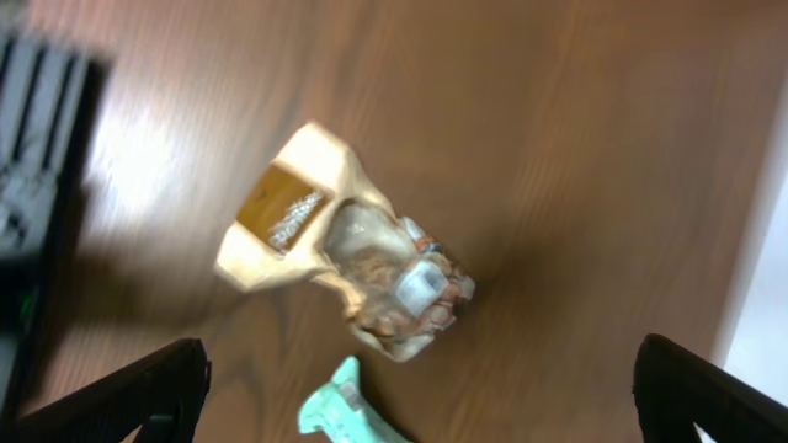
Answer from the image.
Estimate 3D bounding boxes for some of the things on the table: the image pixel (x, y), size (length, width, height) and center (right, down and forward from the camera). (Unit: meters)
beige snack packet: [314, 214], [0.218, 0.149, 0.054], [-0.042, 0.039, 0.357] m

